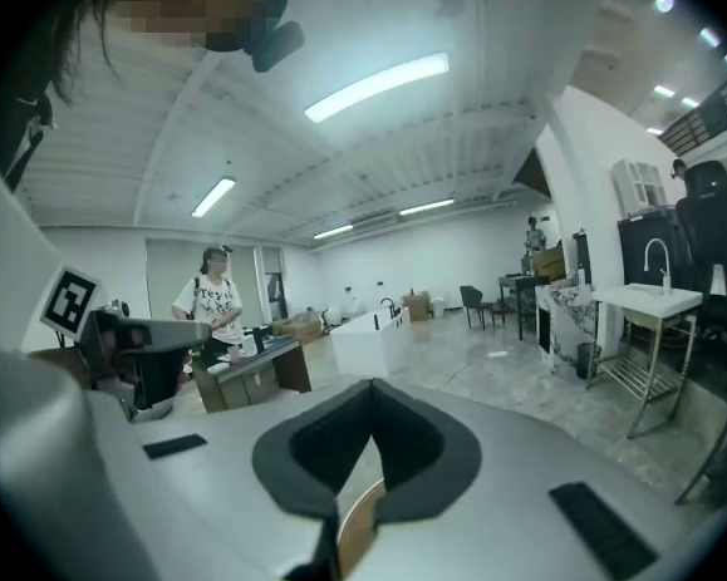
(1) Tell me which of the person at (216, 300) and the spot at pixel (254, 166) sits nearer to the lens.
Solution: person at (216, 300)
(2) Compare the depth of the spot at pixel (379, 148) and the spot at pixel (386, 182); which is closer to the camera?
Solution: spot at pixel (379, 148)
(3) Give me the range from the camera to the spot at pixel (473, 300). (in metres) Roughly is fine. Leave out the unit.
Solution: 2.7
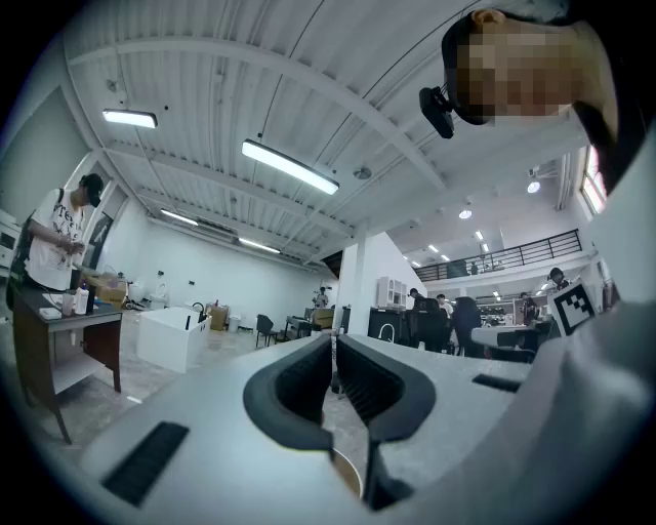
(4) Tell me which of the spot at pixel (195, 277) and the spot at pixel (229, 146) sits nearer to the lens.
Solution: spot at pixel (229, 146)
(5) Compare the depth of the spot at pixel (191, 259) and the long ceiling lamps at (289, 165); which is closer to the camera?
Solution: long ceiling lamps at (289, 165)
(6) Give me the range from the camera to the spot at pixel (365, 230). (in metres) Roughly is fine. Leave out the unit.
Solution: 2.7
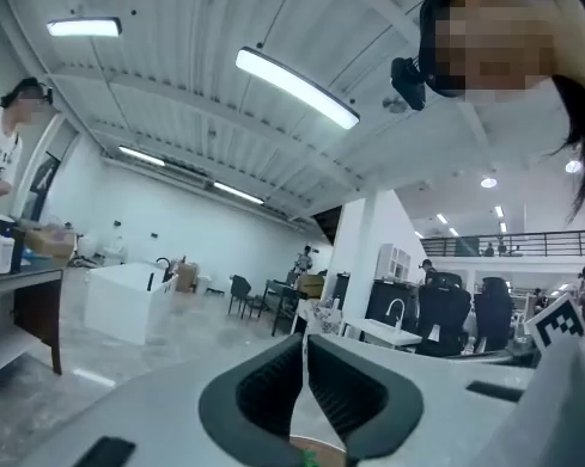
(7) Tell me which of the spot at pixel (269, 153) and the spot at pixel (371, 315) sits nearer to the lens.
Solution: spot at pixel (371, 315)
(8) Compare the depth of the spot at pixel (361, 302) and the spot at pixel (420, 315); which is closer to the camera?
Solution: spot at pixel (420, 315)
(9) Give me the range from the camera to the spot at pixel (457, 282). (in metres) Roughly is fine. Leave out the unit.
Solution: 1.2
